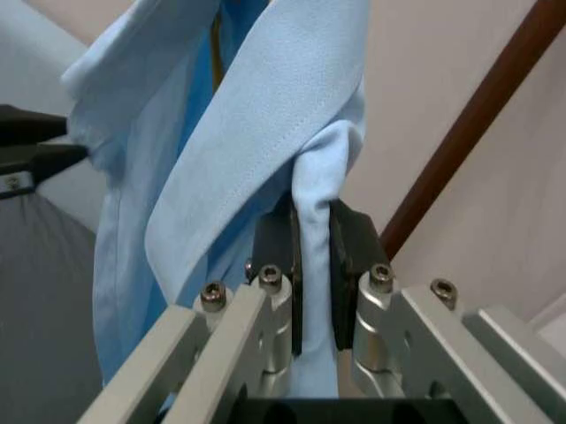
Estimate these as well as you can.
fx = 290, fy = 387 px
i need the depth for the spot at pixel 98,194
84.0 cm.
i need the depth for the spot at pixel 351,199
72.9 cm.
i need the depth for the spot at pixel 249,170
11.9 cm.
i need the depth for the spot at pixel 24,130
20.4 cm.
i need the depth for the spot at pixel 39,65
76.1 cm.
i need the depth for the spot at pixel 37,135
21.1 cm.
